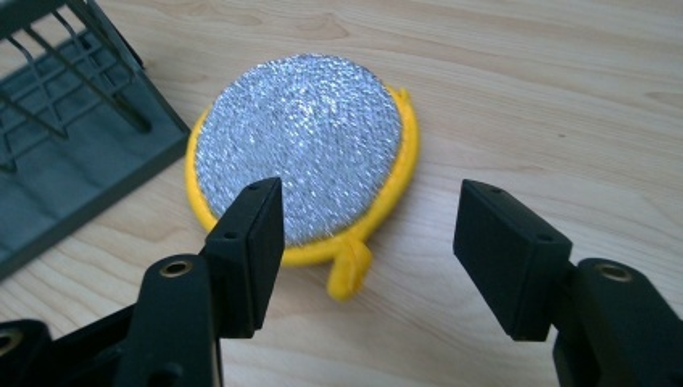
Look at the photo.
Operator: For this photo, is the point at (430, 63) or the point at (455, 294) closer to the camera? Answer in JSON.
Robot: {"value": "point at (455, 294)"}
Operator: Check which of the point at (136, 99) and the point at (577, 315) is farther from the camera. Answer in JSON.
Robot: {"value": "point at (136, 99)"}
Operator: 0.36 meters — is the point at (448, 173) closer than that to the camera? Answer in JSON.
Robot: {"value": true}
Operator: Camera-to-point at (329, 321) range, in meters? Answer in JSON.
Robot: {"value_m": 0.159}
